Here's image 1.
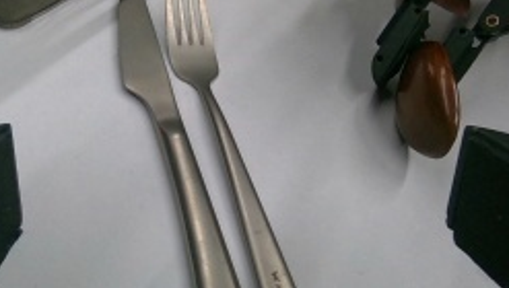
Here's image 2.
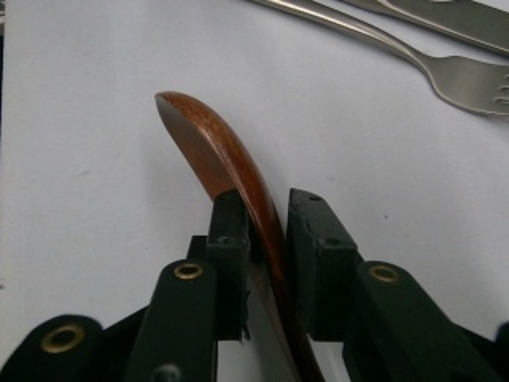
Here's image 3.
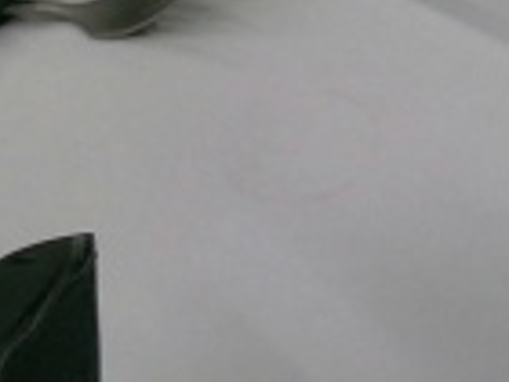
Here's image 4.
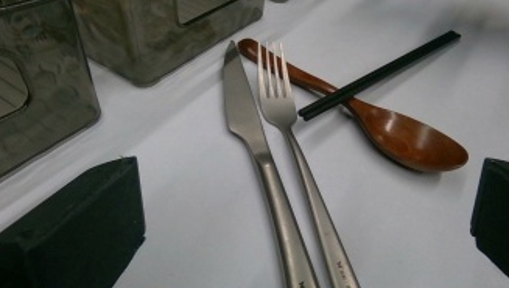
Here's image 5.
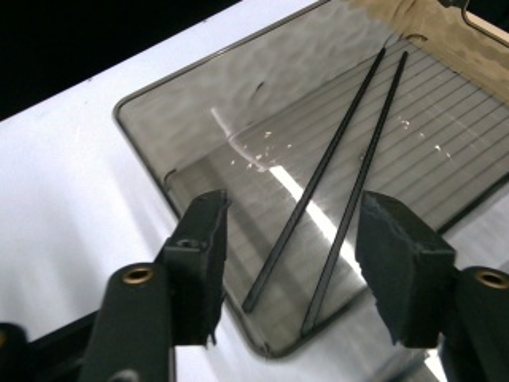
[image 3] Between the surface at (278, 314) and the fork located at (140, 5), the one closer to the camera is the surface at (278, 314).
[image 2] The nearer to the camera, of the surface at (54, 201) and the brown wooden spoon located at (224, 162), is the brown wooden spoon located at (224, 162).
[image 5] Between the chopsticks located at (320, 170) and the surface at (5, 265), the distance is 0.228 m.
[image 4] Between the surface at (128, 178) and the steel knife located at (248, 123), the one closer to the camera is the surface at (128, 178).
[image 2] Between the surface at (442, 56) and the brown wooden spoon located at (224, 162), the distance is 0.109 m.
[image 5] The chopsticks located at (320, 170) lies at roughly 0.242 m from the camera.
